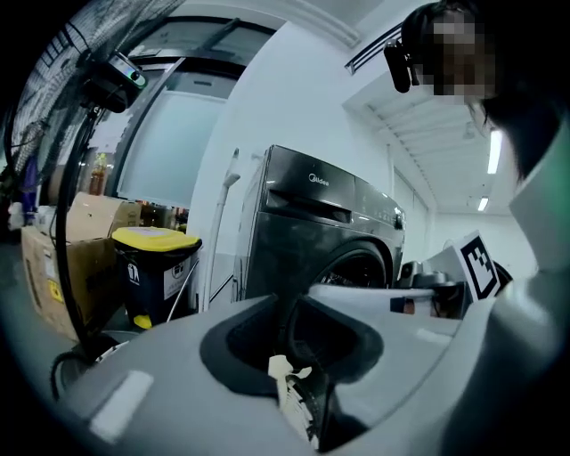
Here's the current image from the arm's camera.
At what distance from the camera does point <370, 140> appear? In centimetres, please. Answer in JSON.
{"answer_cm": 147.2}
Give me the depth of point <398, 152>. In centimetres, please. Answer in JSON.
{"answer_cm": 182.5}
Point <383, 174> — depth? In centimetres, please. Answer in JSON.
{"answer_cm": 162.3}
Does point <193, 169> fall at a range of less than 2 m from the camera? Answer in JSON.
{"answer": true}
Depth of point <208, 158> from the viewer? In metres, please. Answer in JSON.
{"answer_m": 0.760}
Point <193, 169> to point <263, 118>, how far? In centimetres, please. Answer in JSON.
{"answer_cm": 74.6}
